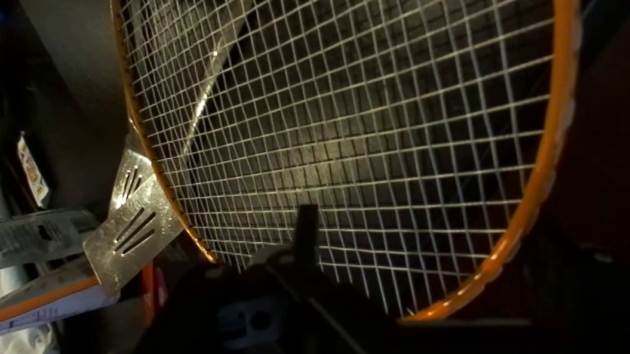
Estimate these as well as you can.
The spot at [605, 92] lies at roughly 12.2 centimetres from the camera.
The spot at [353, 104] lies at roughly 18.8 centimetres from the camera.
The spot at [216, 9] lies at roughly 23.9 centimetres from the camera.
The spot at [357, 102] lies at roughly 18.6 centimetres from the camera.
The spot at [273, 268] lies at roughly 11.6 centimetres from the camera.
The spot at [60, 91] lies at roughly 48.9 centimetres from the camera.
